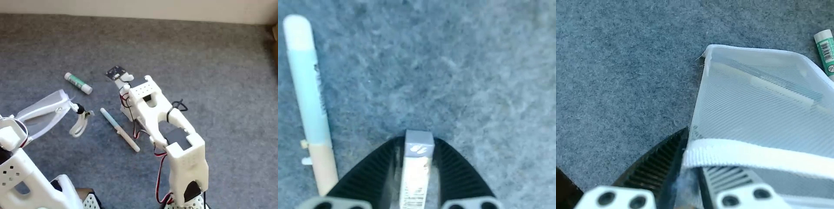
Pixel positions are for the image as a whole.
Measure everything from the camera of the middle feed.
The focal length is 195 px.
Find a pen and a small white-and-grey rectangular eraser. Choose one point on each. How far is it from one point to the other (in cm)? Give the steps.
Pen: pixel (310, 100), depth ≈ 9.9 cm
Small white-and-grey rectangular eraser: pixel (416, 174), depth ≈ 11.0 cm
Difference in the image plane ≈ 6.7 cm
Depth difference = 11.0 - 9.9 = 1.1 cm
Straight-line distance = √(difference in the image plane² + depth difference²) = √(6.7² + 1.1²) = 6.8 cm
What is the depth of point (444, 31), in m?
0.096
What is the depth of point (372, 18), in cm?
9.4
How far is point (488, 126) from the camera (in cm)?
11.4
